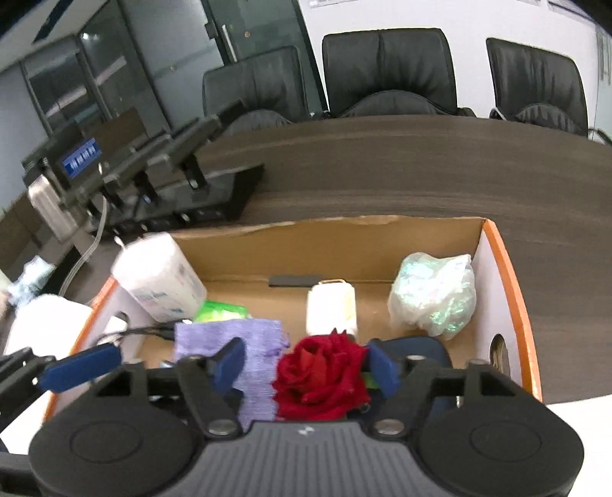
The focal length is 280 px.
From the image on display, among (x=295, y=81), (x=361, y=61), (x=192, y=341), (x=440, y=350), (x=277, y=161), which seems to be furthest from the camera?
(x=295, y=81)

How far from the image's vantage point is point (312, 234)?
217 millimetres

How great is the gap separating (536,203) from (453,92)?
76.9cm

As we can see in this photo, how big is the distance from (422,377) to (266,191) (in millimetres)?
374

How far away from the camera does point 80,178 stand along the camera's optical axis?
1276 mm

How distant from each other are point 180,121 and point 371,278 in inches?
140.30

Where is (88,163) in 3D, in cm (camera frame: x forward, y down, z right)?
(131.4, -72.1, -141.0)

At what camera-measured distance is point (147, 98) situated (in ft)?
8.46

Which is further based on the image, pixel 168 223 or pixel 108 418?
pixel 168 223

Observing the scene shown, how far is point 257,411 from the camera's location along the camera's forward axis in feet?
0.51

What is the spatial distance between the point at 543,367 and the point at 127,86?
13.746 ft

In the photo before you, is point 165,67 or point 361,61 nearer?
point 361,61

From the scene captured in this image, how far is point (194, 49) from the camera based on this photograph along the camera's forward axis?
6.707 feet

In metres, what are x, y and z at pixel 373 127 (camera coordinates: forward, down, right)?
(0.488, -0.289, 0.127)

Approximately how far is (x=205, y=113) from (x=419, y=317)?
1306 mm

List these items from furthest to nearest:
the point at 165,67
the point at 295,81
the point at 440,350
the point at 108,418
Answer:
the point at 165,67 → the point at 295,81 → the point at 440,350 → the point at 108,418

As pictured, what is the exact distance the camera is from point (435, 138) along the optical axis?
16.11 inches

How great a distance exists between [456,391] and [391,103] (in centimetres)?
103.4

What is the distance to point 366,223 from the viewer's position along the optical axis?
0.650 ft

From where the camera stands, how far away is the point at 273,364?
17.1 cm

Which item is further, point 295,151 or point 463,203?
point 295,151

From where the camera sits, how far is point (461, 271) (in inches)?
6.16

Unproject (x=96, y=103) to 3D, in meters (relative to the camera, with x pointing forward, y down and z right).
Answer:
(2.595, -2.430, -2.969)
